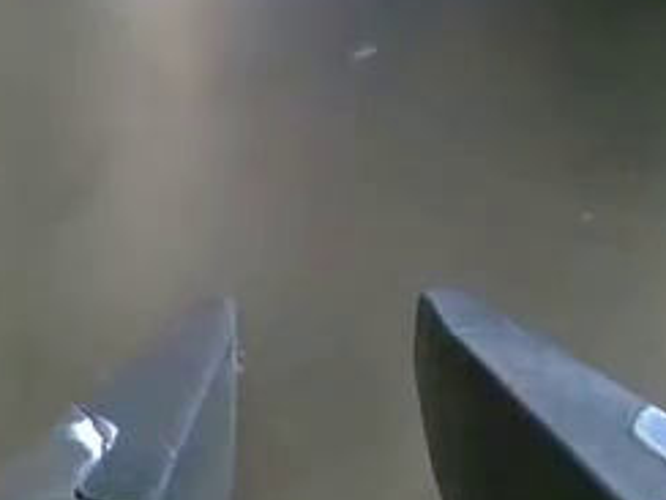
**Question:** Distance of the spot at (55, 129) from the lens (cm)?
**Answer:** 23.2 cm

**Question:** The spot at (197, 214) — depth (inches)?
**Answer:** 9.3 in

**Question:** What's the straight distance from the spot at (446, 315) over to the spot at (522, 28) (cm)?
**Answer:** 18.3 cm

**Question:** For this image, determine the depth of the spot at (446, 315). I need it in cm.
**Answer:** 10.0 cm

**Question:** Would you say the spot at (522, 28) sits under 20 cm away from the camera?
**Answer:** nope

